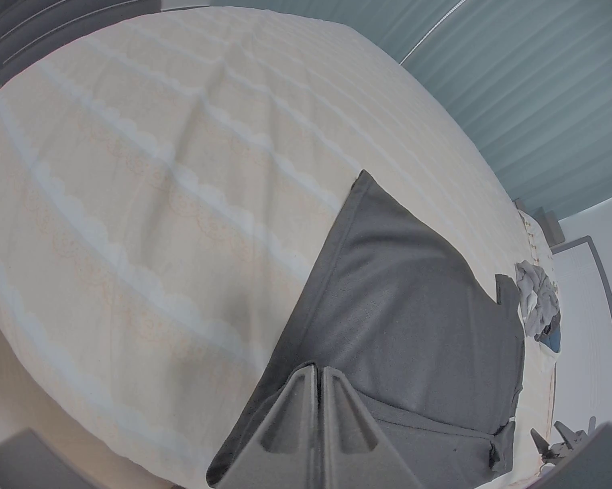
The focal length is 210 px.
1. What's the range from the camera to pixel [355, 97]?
0.337 m
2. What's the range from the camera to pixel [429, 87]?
1.029 m
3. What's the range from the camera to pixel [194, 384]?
0.101 m
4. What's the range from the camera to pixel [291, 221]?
0.177 m
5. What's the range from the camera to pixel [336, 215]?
0.202 m
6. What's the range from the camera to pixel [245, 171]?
0.174 m
